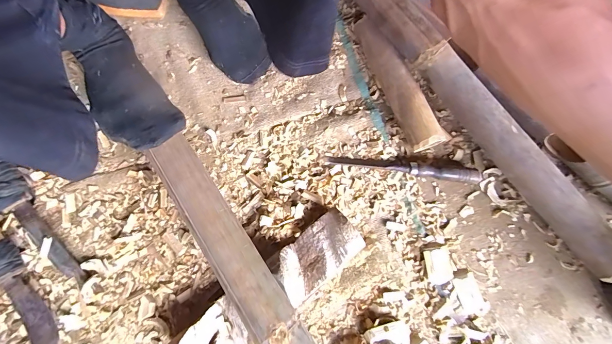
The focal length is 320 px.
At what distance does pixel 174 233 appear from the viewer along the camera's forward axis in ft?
1.535

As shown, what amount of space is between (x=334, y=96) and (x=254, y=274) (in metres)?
0.312

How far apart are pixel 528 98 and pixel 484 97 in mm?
213

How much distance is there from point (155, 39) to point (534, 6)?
520 millimetres

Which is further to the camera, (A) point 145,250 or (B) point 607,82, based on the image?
(A) point 145,250

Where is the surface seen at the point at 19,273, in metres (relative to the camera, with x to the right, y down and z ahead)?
(-0.392, 0.138, 0.421)

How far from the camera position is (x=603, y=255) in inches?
17.91

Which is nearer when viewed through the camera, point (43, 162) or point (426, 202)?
point (43, 162)

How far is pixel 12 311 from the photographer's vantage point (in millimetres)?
425

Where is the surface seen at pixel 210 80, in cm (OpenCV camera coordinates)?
(-16.2, -15.4, 51.9)

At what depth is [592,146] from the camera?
0.256 meters

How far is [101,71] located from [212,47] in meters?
0.168

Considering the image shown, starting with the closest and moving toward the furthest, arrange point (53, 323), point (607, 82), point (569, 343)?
point (607, 82) < point (53, 323) < point (569, 343)

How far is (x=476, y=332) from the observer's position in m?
0.471

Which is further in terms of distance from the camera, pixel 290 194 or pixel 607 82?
pixel 290 194

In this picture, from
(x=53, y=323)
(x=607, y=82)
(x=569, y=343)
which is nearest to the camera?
(x=607, y=82)

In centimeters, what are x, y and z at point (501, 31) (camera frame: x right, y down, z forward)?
(15.5, -11.2, 25.5)

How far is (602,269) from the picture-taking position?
46.5 cm

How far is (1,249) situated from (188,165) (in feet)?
0.890

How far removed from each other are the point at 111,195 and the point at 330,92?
38.3 cm

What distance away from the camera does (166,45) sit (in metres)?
0.518

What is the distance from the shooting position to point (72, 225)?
1.496ft

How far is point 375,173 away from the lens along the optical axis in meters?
0.508
